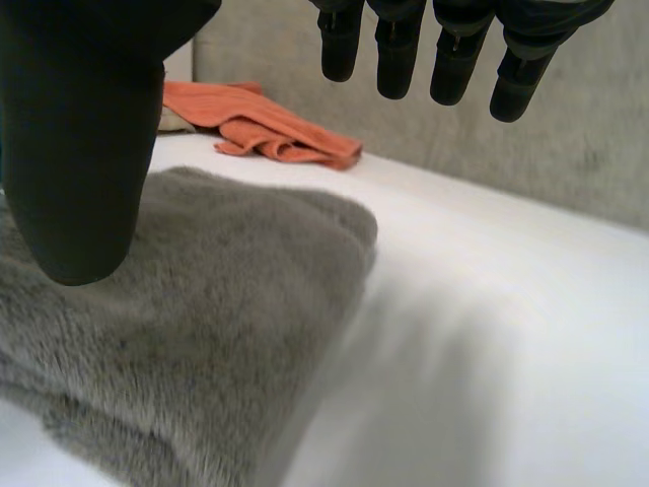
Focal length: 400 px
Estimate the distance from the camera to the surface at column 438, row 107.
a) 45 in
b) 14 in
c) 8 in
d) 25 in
d
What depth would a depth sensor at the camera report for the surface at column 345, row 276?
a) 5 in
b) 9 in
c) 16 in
b
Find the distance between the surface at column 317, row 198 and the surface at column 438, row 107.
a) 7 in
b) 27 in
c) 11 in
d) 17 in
d
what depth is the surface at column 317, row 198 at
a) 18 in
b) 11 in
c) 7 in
b
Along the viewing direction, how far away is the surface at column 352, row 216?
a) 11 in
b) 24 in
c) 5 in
a
